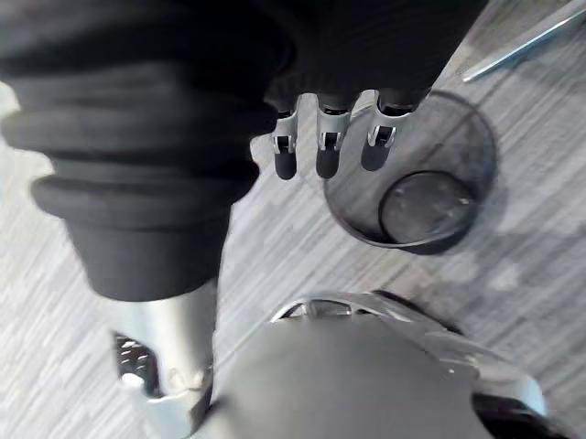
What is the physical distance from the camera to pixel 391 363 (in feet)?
0.470

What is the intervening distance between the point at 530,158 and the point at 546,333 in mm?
305

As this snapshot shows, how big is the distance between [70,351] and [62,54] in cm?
122.8

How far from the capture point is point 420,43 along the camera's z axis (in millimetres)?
61

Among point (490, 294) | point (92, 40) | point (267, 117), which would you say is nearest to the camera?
point (92, 40)

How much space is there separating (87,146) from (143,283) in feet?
0.163

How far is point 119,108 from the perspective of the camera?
0.069 meters

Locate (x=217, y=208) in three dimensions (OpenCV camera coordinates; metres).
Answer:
(-0.023, -0.007, 0.093)

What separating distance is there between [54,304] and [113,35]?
1.315m

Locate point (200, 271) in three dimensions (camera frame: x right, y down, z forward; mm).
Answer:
(-34, 16, 108)

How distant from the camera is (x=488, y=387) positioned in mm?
133

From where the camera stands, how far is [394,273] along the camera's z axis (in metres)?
0.573

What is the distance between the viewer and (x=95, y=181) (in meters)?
0.081

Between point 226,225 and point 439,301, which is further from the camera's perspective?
point 439,301

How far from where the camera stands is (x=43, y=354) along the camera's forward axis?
100.9cm

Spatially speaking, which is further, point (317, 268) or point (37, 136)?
point (317, 268)

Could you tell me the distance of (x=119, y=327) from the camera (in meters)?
0.108

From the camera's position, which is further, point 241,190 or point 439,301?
point 439,301

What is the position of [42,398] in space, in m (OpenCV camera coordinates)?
(-0.879, 0.607, 0.974)

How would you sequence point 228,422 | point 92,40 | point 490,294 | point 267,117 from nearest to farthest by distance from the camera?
1. point 92,40
2. point 267,117
3. point 228,422
4. point 490,294

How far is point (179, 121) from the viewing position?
2.84 inches

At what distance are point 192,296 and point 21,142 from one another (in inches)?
2.83
